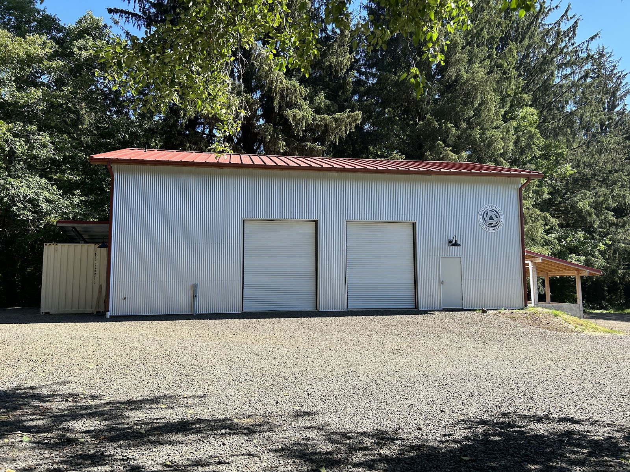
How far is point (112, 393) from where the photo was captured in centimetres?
500

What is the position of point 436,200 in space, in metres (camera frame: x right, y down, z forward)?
(3.87, -1.13, 15.19)

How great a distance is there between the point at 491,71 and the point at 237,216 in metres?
20.5

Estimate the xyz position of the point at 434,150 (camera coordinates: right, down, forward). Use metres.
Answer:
(6.13, -4.43, 24.47)

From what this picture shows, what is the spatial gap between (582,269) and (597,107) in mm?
17738

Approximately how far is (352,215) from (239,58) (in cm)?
650

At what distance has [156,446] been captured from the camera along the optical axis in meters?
3.51

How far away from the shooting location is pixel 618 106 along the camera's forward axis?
36.6 metres

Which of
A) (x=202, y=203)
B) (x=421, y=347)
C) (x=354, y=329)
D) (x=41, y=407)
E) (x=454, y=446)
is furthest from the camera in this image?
(x=202, y=203)

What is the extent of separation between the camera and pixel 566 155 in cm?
3022

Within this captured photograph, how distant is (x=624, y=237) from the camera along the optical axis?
31.0 metres

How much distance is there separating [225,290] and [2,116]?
13352mm

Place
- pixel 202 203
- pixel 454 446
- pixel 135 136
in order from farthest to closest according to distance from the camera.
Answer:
pixel 135 136
pixel 202 203
pixel 454 446

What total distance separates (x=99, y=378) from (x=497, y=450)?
14.5 ft

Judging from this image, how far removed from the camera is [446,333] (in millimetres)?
10461

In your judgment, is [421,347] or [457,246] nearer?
[421,347]

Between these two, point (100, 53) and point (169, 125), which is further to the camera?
point (169, 125)

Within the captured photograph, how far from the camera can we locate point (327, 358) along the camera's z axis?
7328 millimetres

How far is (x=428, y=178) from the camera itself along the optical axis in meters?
15.2

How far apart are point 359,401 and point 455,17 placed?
427cm

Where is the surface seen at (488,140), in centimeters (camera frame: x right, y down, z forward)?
(906, -502, 2491)

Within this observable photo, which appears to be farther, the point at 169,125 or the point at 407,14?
the point at 169,125

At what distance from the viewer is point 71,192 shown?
804 inches
